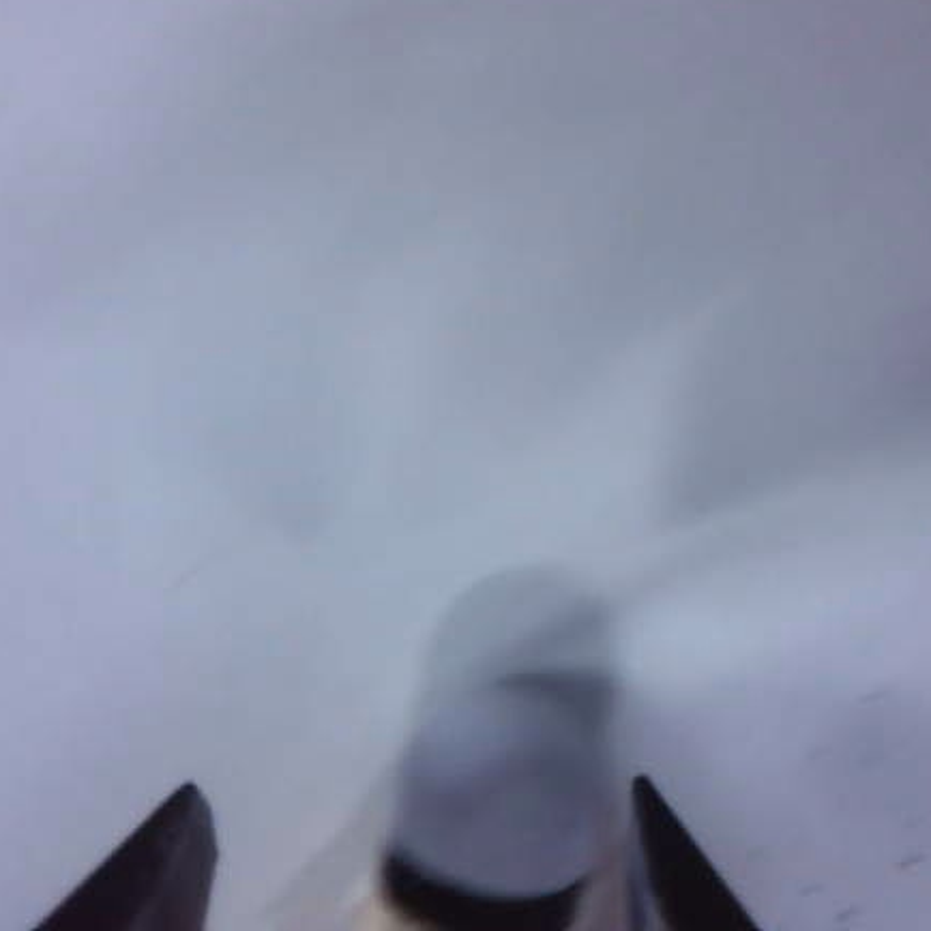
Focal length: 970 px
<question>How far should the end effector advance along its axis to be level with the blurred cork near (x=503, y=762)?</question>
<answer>Approx. 3.4 centimeters.</answer>
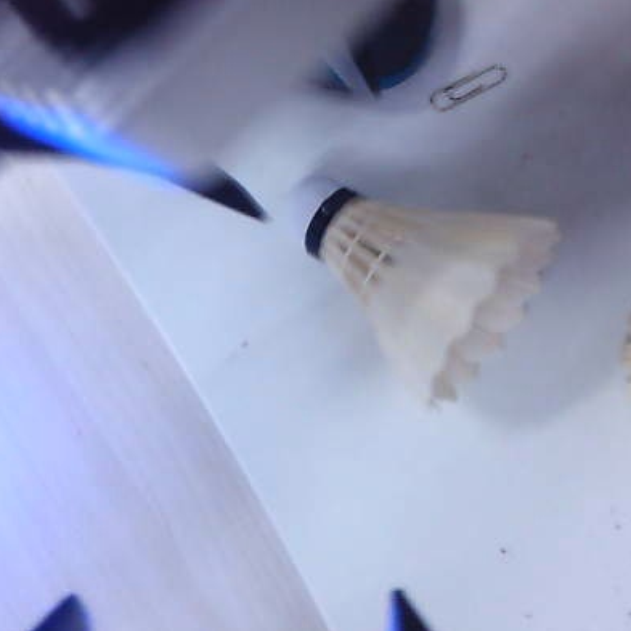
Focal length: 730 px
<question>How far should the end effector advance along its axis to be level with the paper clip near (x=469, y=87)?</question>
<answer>Approx. 20.9 centimeters.</answer>
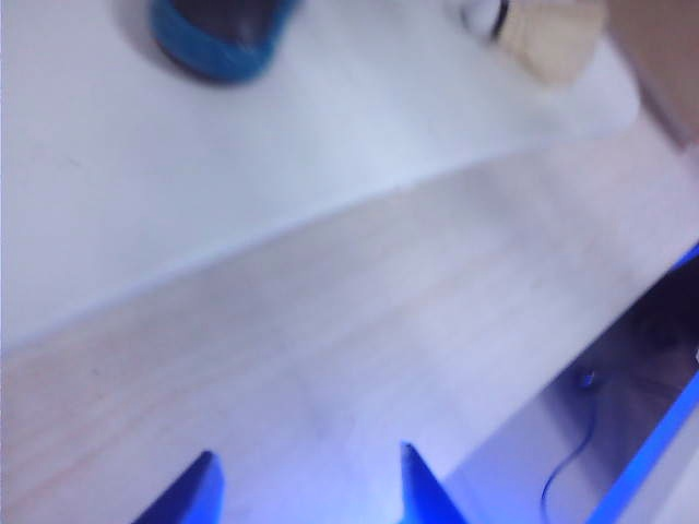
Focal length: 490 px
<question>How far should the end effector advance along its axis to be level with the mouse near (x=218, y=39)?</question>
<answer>Approx. 16.3 centimeters.</answer>
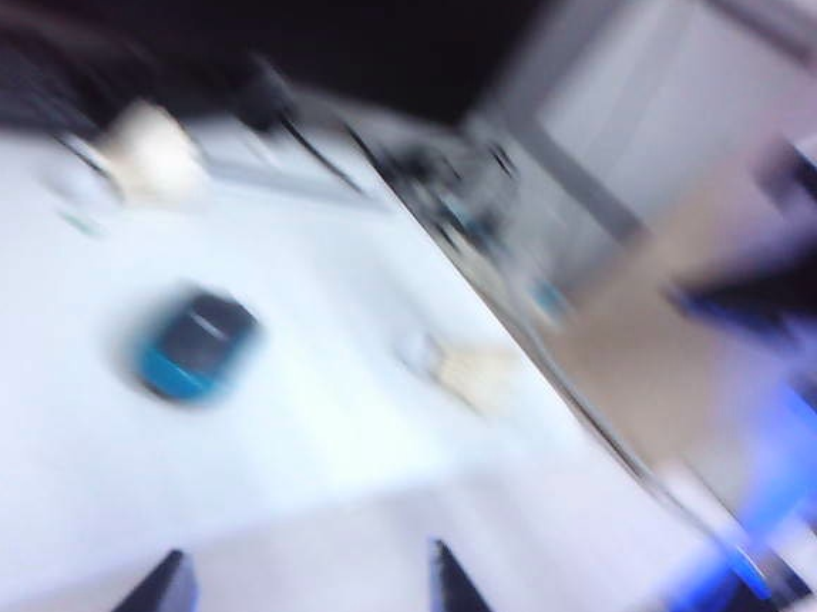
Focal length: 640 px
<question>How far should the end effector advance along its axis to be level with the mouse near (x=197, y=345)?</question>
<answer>Approx. 22.8 centimeters.</answer>
